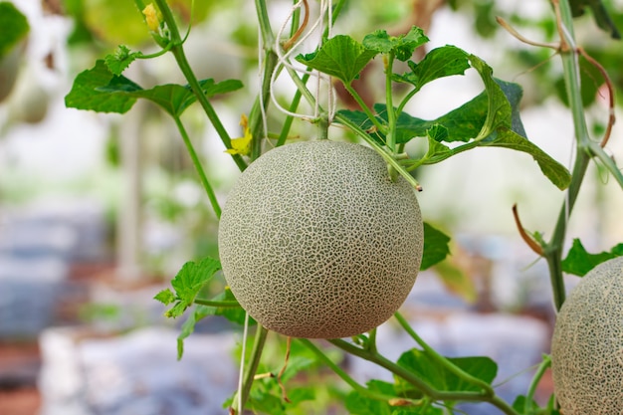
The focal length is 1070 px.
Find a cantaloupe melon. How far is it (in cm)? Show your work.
Location: (319, 240)
Opposite edges: (220, 234), (421, 246)
Size in the image = sqrt((421 - 220)**2 + (246 - 234)**2) = 201 px
Physical size ~ 13.7 cm
Distance = focal length * physical size / size in the image = 1070 * 13.7 / 201 = 72.9 cm
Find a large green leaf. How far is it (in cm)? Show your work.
Location: (126, 93)
Opposite edges: (71, 91), (238, 89)
Size in the image = sqrt((238 - 71)**2 + (91 - 89)**2) = 167 px
Physical size ~ 14.0 cm
Distance = focal length * physical size / size in the image = 1070 * 14.0 / 167 = 89.7 cm
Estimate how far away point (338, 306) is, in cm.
72.9
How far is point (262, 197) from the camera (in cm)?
73.4
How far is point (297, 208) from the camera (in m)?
0.724
